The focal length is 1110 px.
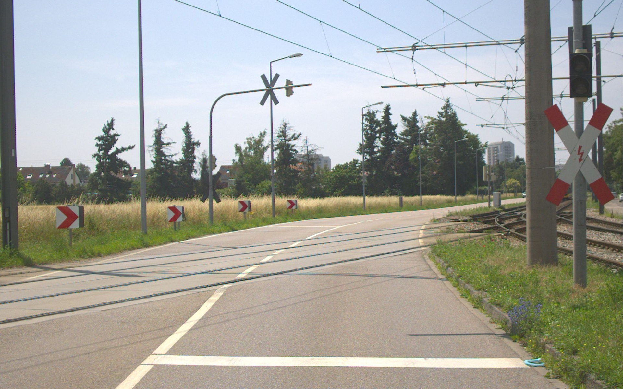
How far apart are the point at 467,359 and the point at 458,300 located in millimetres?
4890

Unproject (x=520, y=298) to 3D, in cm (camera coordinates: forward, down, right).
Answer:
(1254, 121, 238)

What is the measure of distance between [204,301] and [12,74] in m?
10.8

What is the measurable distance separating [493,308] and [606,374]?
618cm

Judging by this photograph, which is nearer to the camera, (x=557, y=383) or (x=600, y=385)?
(x=600, y=385)

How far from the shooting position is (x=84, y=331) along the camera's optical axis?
11244 mm

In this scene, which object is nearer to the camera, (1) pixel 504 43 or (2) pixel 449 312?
(2) pixel 449 312

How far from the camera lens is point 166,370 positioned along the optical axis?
29.8ft

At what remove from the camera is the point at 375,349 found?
10.2 m

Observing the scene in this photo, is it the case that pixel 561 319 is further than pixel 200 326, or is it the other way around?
pixel 200 326

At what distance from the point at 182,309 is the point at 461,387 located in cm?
543

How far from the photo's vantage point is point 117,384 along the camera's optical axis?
334 inches

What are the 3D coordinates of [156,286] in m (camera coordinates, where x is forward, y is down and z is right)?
(16.52, 1.41, -2.27)

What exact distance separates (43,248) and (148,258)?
8.29ft

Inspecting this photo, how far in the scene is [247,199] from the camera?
4970cm

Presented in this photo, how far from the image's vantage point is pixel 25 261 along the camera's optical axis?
2195 centimetres

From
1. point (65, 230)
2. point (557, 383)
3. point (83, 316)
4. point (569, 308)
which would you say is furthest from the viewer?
point (65, 230)

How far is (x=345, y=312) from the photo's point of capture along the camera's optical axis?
13158mm

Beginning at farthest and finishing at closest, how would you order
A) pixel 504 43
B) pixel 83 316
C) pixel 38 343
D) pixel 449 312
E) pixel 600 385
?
pixel 504 43 → pixel 449 312 → pixel 83 316 → pixel 38 343 → pixel 600 385

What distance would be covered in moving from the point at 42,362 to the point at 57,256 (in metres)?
13.9

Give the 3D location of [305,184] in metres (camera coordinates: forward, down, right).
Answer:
(62.94, -0.31, -0.22)

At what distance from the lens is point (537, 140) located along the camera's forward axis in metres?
17.0

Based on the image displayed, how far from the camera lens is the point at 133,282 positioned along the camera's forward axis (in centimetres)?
1738
